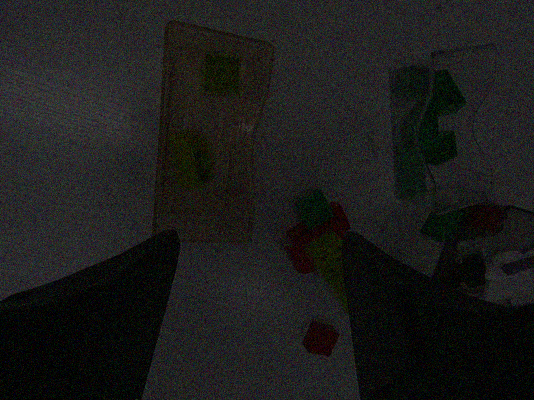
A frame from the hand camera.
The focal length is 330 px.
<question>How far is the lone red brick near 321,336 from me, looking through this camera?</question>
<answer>0.383 m.</answer>
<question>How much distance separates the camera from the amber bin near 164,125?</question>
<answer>0.293 m.</answer>
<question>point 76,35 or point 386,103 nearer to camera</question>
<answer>Point 76,35.</answer>
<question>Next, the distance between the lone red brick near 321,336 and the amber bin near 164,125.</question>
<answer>0.289 m.</answer>
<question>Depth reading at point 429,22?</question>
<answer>0.359 m.</answer>
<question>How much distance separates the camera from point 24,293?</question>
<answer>0.079 m.</answer>
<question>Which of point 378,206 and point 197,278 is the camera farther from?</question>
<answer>Point 378,206.</answer>
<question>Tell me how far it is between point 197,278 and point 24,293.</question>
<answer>0.265 m.</answer>
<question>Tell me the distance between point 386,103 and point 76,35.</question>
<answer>0.306 m.</answer>
